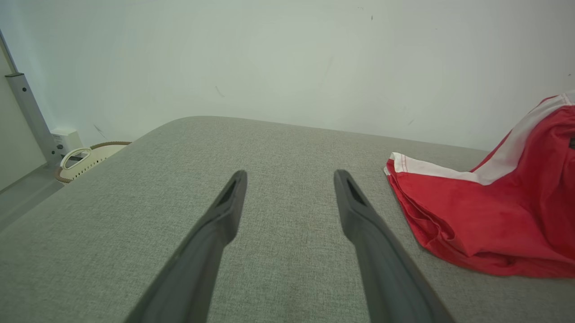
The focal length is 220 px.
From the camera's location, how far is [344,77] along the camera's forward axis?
1.864 feet

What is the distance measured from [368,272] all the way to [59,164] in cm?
93.7

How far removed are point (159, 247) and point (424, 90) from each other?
675 mm

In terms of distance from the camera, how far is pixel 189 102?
62.3 centimetres

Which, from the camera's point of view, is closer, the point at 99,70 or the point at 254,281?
the point at 254,281

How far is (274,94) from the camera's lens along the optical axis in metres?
0.600

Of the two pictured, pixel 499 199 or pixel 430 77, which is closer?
pixel 499 199

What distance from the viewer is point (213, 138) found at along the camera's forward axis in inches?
14.60

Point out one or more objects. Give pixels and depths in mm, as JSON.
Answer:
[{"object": "garment", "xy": [485, 215], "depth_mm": 232}]

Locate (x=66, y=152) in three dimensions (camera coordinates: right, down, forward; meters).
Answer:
(-0.709, -0.061, 0.676)

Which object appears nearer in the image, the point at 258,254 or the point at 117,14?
the point at 258,254

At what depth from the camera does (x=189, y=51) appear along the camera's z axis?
1.832ft

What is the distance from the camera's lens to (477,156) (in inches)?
16.81

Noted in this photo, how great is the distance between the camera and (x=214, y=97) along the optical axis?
2.007 ft

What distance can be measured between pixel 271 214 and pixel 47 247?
0.212 meters

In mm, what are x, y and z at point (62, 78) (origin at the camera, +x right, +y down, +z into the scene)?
(-661, -275, 609)

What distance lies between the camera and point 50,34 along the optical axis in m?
0.552

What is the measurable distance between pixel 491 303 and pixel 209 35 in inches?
27.22
